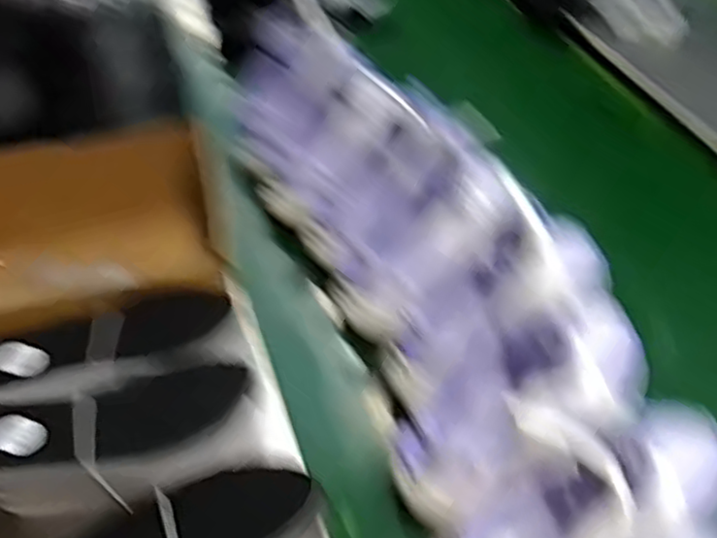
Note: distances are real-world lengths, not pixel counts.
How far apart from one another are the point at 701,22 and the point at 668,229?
11.72 inches

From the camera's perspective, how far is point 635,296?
3.473ft

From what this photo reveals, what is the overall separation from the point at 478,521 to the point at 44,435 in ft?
1.073

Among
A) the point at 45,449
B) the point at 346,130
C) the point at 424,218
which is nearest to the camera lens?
the point at 45,449

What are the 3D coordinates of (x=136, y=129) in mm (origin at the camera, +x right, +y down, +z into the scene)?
(-242, -152, 789)

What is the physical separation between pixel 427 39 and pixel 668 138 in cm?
38.5

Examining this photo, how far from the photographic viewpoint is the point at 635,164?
1054mm

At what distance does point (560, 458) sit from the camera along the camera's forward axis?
1.717 ft

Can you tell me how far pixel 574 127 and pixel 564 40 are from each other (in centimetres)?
13.4

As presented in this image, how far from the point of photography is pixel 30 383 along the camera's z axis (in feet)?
1.806

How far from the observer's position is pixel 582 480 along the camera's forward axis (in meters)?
0.514

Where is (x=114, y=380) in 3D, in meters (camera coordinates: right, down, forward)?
(-0.188, 0.086, 0.559)

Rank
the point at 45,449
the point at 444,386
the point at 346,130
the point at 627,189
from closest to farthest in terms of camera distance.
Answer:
the point at 45,449
the point at 444,386
the point at 346,130
the point at 627,189

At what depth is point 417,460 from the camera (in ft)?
1.756

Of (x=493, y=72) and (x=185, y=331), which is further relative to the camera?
(x=493, y=72)

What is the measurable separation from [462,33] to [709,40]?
1.154 ft

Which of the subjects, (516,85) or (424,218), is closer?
(424,218)

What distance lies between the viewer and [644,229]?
105.7cm

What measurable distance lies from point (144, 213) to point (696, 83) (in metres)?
0.793

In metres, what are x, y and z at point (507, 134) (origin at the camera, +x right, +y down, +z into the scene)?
(0.222, -0.199, 1.068)

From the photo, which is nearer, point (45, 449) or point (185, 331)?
point (45, 449)

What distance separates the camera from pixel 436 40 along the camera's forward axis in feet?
3.528

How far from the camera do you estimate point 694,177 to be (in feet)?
3.417
